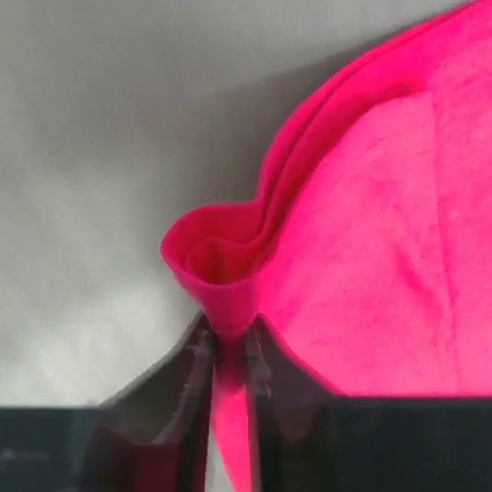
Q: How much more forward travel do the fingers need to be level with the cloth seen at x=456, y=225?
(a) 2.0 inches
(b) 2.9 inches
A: b
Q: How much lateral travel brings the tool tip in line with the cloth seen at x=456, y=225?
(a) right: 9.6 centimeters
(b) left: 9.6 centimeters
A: a
